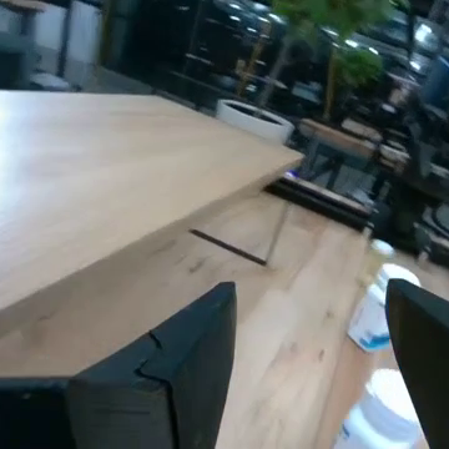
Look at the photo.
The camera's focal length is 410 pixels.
Relative to my fingertips, how far to the side is the bottle at column 382, row 425, in cm?
Answer:
right 5.1 cm
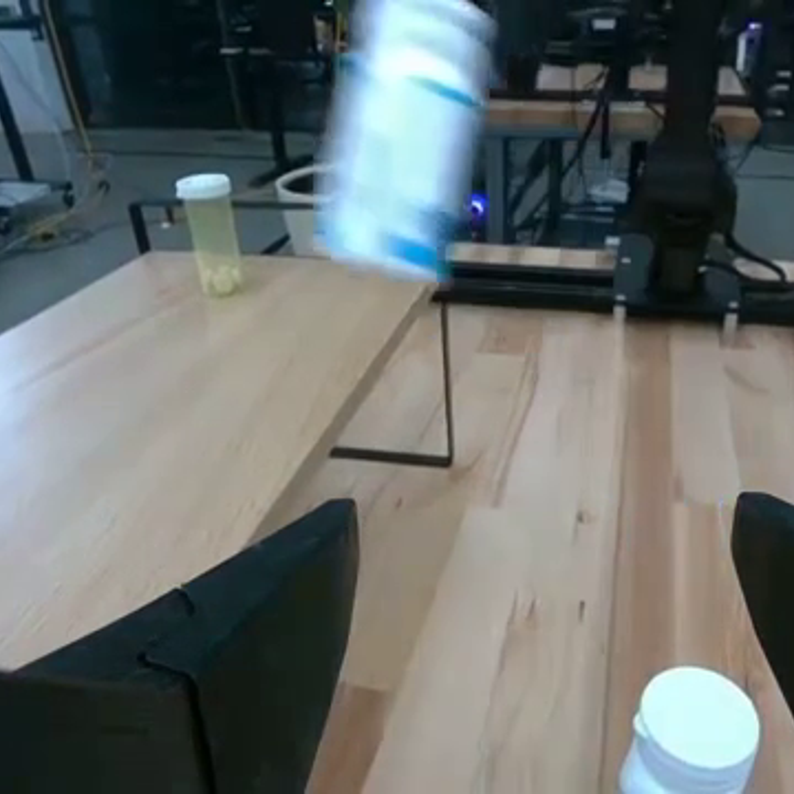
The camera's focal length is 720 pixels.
Relative to my fingertips, how far to the side is the bottle at column 695, row 720, in cm?
Answer:
right 6.2 cm
